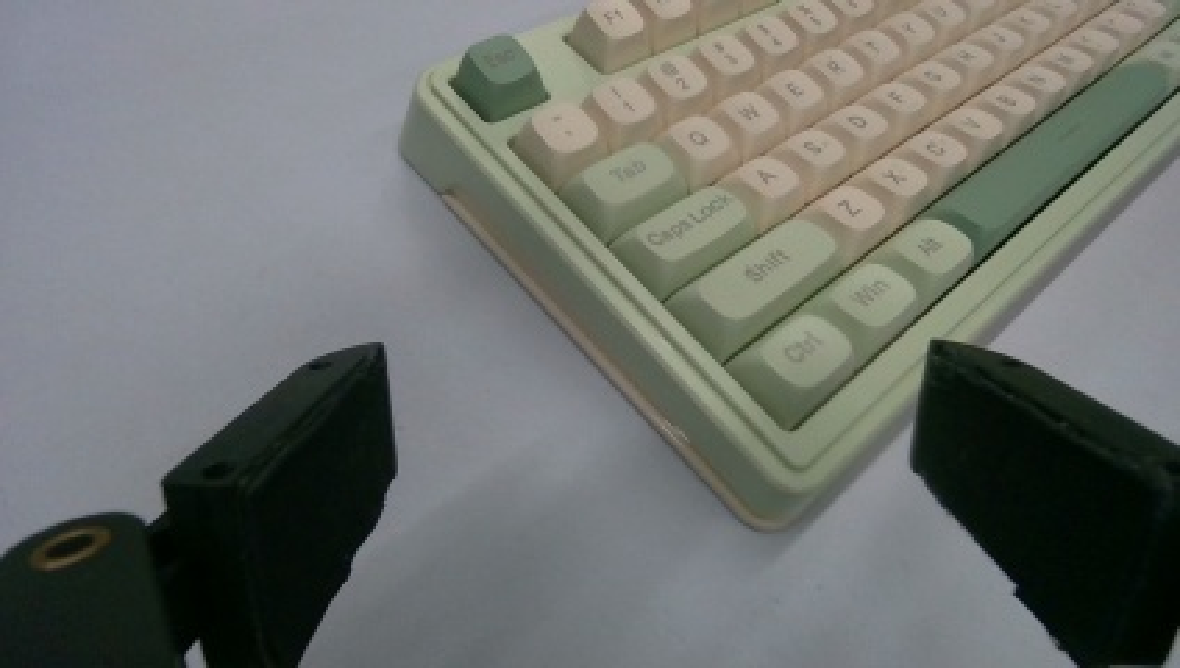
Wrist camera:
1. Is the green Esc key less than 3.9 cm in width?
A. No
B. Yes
B
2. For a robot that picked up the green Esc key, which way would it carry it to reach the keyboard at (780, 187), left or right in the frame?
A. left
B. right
B
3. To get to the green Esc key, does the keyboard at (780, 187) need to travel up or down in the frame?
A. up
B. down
A
